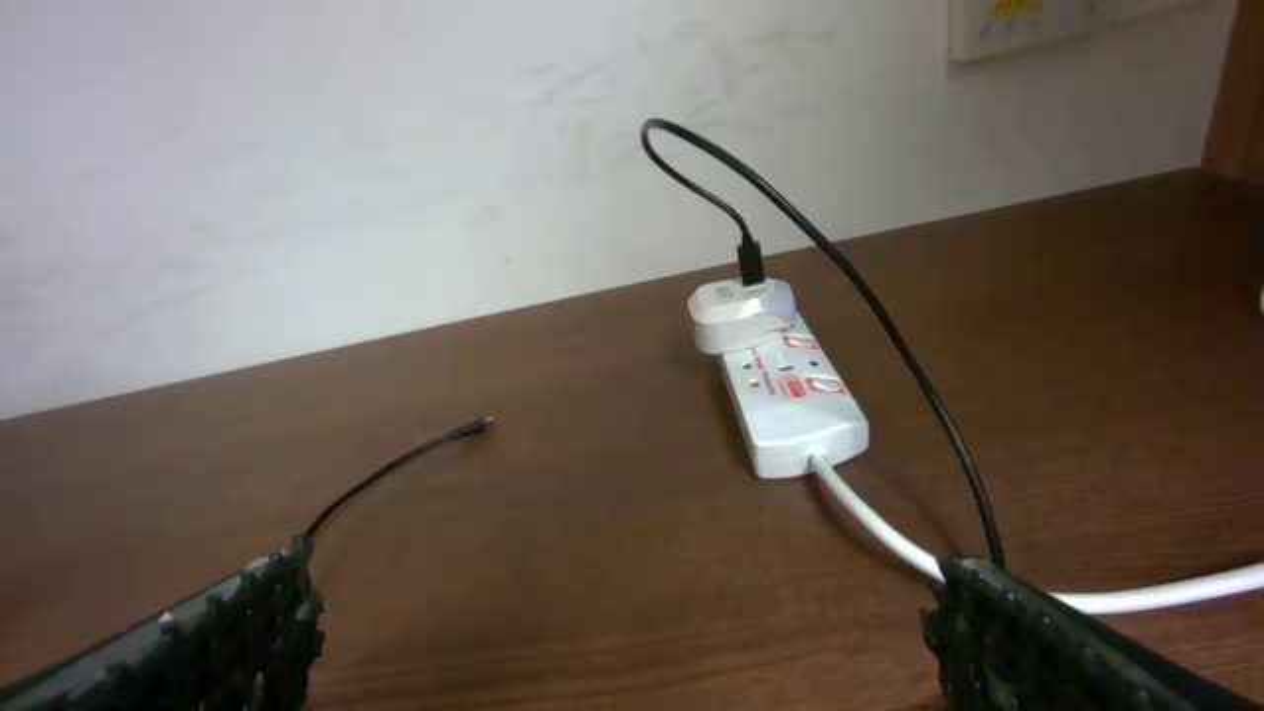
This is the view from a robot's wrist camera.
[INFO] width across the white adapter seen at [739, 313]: 5cm
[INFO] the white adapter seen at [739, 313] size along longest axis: 7cm
